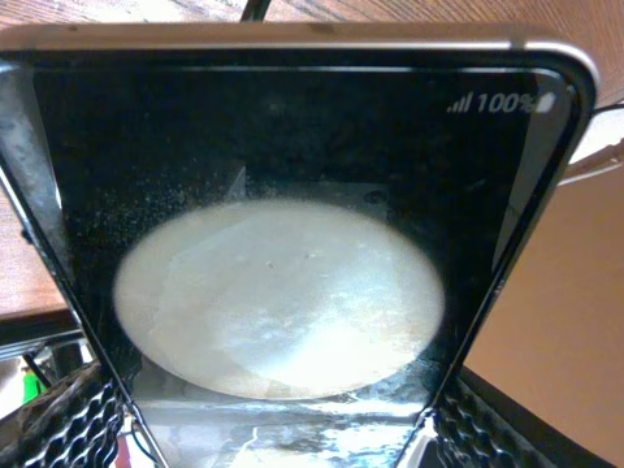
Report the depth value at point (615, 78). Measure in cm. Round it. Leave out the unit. 35
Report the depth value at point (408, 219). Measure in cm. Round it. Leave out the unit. 6
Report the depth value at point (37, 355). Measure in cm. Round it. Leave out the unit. 37
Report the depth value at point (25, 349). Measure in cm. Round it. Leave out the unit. 35
